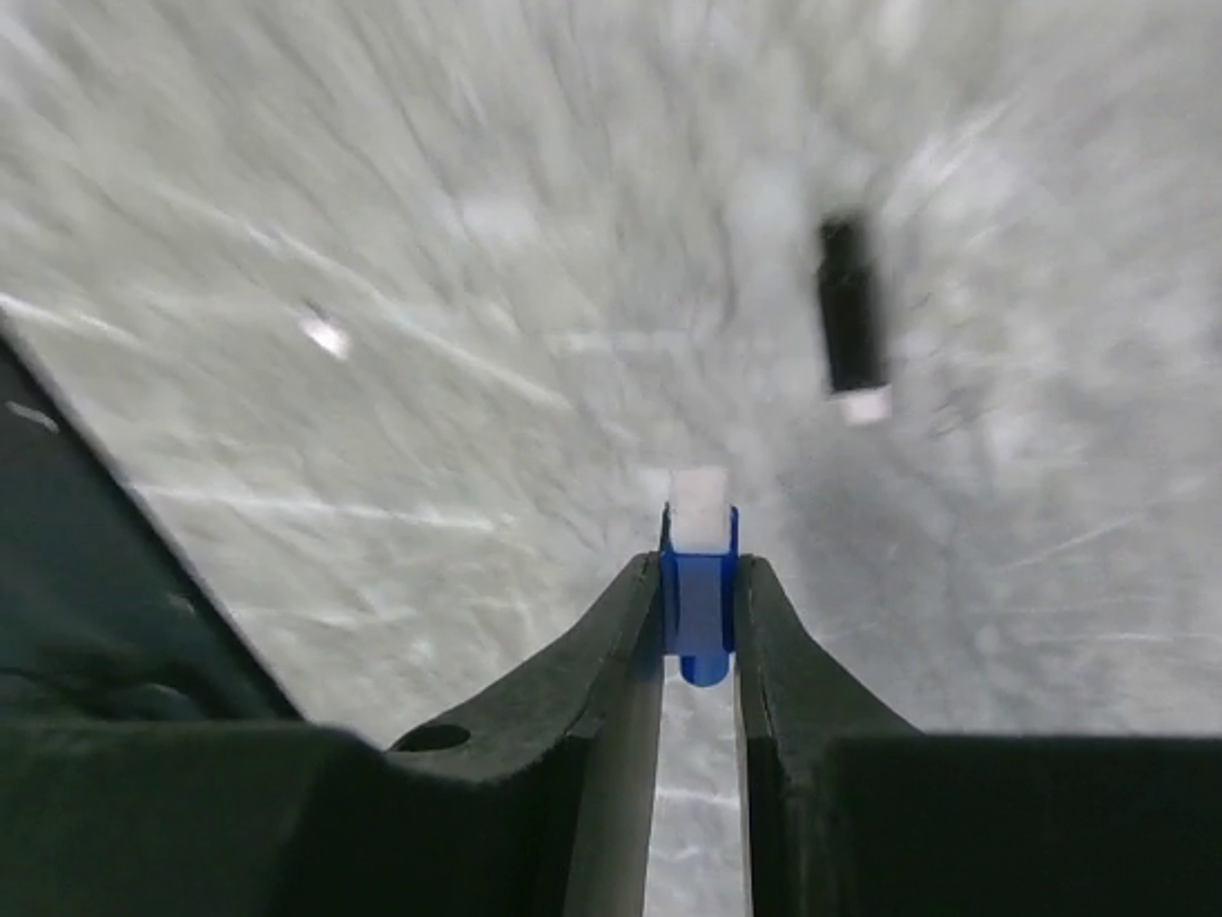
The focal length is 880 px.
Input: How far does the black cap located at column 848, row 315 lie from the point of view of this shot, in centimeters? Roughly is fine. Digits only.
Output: 18
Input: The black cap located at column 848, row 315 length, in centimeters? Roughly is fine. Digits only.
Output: 3
